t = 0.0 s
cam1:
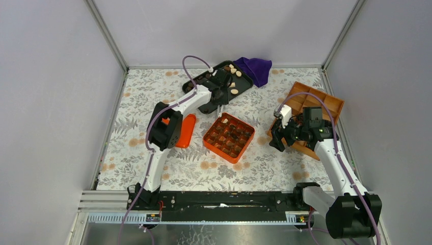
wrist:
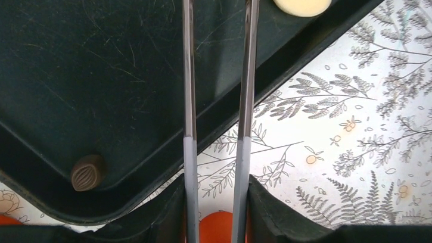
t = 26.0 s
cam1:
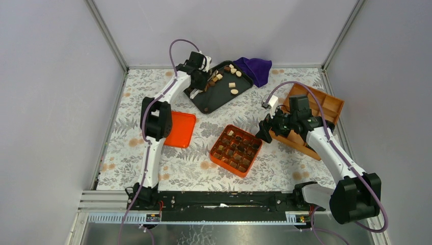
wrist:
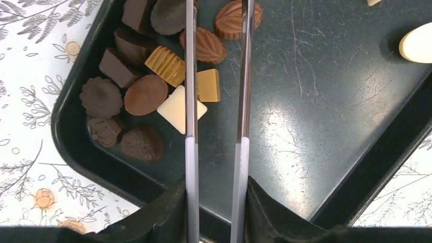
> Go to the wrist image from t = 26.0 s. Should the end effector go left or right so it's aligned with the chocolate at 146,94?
left
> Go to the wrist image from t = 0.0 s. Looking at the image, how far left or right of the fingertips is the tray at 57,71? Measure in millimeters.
left 104
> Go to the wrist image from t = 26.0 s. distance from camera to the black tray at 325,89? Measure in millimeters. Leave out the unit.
202
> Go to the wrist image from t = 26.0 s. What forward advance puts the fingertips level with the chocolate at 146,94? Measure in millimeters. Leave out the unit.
66
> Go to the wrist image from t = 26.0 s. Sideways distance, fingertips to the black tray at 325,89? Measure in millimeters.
right 84
